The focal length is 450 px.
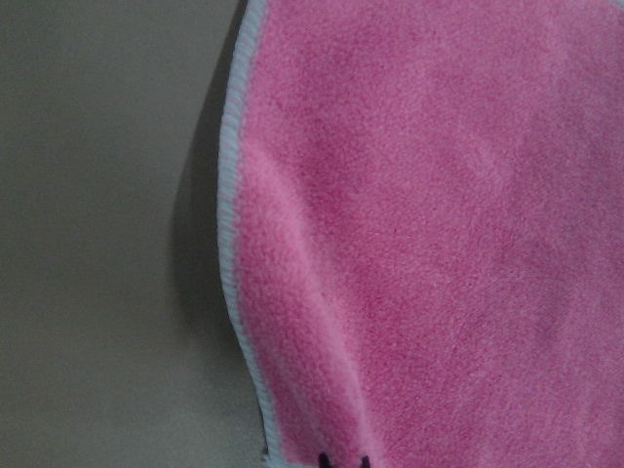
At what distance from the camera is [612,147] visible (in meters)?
0.203

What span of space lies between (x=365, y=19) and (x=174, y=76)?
0.233 ft

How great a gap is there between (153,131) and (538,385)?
189 mm

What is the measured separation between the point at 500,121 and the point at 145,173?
0.139 metres

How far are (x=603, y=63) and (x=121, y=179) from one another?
0.678 ft

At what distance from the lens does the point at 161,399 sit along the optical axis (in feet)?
0.503

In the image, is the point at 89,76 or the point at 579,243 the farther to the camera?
the point at 579,243

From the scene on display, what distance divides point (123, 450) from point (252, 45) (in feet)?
0.470

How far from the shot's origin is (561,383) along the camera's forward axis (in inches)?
7.99

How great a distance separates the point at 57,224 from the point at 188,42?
7.2cm

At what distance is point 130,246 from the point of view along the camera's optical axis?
148 mm

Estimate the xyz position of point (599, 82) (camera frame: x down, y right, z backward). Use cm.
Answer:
(-6.8, 12.7, -20.0)

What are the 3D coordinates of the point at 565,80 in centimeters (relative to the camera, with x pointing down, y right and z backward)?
(-6.7, 10.9, -19.4)

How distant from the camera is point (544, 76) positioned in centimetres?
19.0

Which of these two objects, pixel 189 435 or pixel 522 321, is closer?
pixel 189 435

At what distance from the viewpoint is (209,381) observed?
0.157 m

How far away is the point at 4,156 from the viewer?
13.6 centimetres

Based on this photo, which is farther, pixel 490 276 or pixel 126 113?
pixel 490 276

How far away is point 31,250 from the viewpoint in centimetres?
14.0

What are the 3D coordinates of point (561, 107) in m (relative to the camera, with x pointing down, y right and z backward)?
(-0.055, 0.107, -0.194)

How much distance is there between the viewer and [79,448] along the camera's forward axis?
0.148 metres
